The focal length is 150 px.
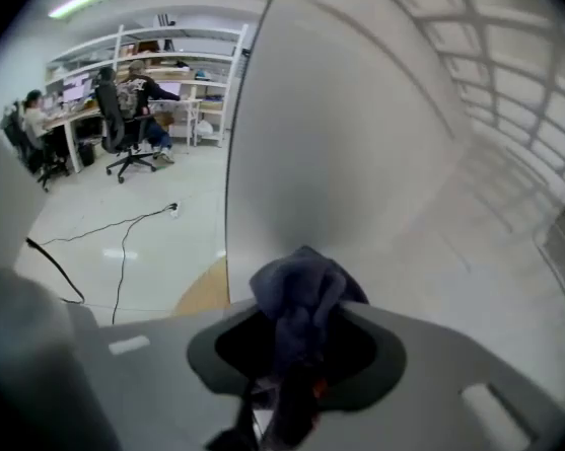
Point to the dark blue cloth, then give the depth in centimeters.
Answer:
(300, 291), 8.4 centimeters

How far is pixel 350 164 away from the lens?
81 millimetres

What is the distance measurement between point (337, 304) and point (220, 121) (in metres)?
2.984

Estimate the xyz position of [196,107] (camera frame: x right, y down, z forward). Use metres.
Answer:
(-1.299, -1.710, 1.772)

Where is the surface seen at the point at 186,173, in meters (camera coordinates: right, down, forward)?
(-1.123, -0.591, 1.585)

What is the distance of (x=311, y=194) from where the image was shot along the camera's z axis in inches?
3.60

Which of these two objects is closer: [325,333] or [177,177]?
[325,333]

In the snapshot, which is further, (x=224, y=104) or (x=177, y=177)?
(x=224, y=104)

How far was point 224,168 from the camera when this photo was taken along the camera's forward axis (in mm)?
1893

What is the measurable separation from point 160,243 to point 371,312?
1297mm

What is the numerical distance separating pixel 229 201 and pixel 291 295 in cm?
6.8

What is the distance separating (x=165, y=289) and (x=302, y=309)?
1.077 meters

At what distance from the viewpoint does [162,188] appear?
1.321m

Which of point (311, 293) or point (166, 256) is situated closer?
point (311, 293)

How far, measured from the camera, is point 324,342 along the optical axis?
0.263ft

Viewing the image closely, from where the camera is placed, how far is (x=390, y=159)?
80 millimetres

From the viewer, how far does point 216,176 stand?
1.717 meters

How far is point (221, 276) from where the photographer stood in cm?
17.9
